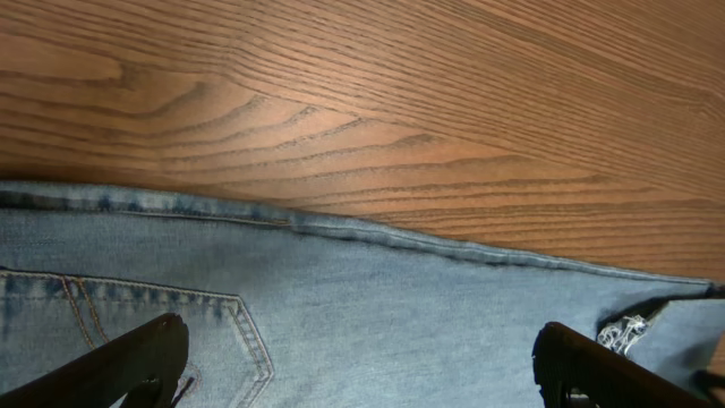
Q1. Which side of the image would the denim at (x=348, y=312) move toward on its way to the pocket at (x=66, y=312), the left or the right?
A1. Left

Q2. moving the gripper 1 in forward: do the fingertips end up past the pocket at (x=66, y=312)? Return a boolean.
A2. False

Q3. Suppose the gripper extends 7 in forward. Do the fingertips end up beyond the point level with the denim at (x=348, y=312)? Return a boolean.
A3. True

